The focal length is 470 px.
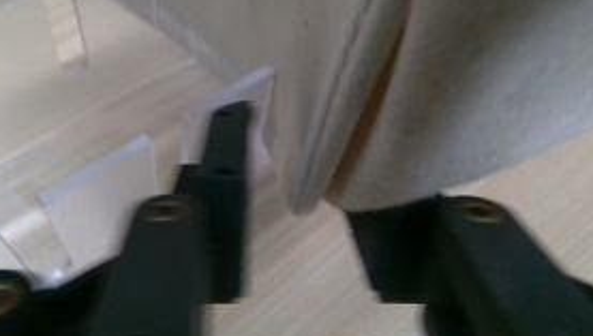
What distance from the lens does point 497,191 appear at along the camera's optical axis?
0.197 meters

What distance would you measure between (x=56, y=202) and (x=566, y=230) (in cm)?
18.6

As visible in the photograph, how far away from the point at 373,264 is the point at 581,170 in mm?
159

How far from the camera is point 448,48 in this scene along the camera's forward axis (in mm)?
65

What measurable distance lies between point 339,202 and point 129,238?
0.144ft

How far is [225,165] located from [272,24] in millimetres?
50

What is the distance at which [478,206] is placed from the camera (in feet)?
0.269

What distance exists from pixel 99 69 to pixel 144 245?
0.129 meters

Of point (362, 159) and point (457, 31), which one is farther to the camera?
point (362, 159)

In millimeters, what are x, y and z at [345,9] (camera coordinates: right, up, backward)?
(8, 25, -73)

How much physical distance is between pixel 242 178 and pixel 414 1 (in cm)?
4.0

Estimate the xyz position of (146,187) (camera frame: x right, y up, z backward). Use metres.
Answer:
(-0.038, -0.005, -0.116)

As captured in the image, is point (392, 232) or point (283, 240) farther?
point (283, 240)

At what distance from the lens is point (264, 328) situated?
16.0cm

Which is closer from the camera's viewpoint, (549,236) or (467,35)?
(467,35)

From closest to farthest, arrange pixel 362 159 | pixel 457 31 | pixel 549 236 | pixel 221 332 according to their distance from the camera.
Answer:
pixel 457 31 < pixel 362 159 < pixel 221 332 < pixel 549 236

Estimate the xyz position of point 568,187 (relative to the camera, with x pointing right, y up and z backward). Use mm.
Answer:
(114, -8, -203)

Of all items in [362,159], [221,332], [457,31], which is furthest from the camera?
[221,332]

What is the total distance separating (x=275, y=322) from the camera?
0.530ft

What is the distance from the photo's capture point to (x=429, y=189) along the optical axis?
85mm

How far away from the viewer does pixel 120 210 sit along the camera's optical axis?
0.398 ft

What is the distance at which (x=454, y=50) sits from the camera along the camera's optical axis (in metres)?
0.065

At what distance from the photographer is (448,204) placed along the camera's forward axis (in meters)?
0.082
